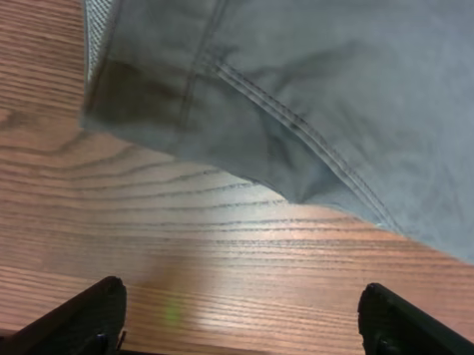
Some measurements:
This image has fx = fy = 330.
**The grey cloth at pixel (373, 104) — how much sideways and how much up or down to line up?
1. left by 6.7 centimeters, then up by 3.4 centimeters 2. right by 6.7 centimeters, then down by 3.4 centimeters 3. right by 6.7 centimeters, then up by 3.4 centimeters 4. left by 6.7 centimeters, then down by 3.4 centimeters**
3

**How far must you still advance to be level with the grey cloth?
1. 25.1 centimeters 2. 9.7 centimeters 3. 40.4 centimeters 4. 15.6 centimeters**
2

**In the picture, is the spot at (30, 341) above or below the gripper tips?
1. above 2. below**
2

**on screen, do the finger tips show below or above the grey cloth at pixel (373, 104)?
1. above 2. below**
2

